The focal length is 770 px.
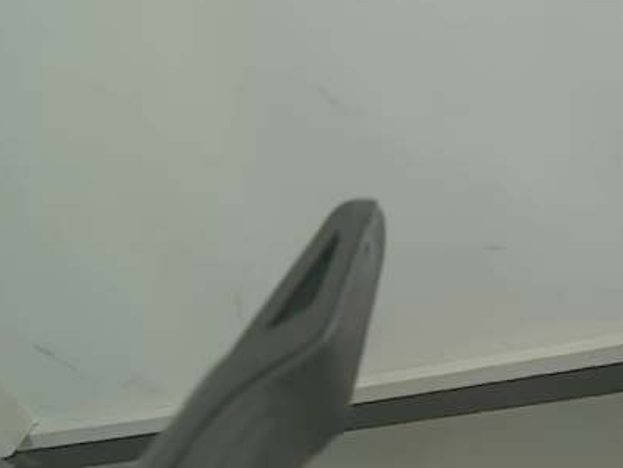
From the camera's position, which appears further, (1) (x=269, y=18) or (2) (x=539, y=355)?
(2) (x=539, y=355)

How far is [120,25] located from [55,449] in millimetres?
603

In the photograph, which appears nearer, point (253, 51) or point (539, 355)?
point (253, 51)

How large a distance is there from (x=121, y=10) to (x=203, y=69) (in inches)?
3.03

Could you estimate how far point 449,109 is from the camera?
2.008 feet

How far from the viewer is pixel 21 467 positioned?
1122 mm

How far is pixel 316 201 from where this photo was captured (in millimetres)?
721

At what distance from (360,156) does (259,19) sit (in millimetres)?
138

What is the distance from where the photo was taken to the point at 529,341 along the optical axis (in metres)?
0.734

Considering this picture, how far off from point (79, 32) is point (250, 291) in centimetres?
28.4

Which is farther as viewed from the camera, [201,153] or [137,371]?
[137,371]

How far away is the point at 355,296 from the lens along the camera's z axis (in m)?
0.096

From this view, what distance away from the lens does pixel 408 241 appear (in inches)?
27.93

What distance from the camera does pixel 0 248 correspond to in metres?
0.906

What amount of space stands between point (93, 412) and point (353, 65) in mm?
608

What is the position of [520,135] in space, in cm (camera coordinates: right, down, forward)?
(16.4, -8.0, 60.3)

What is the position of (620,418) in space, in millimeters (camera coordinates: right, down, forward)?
(290, 182, 703)

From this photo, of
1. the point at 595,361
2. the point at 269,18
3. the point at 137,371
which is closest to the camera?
the point at 269,18

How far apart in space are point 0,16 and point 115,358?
401 mm

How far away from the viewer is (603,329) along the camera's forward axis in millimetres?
692

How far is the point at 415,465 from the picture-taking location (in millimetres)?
802

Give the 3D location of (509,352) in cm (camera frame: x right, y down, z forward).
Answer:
(19.0, 11.9, 75.1)

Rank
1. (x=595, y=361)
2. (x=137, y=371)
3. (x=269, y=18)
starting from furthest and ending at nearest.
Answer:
(x=137, y=371) > (x=595, y=361) > (x=269, y=18)
